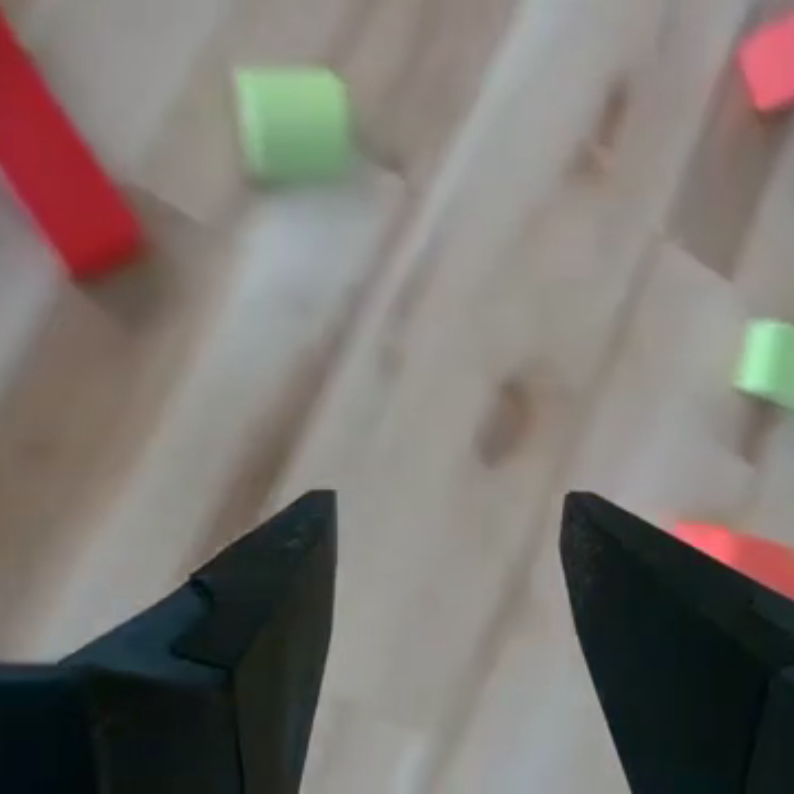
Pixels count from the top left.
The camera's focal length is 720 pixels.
Question: How wide is the cube seen at 292,100 where the fingers would close on it? Roughly is fine.
Answer: ~3cm

Question: Say the depth of the cube seen at 292,100. Roughly is fine.
Answer: ~22cm

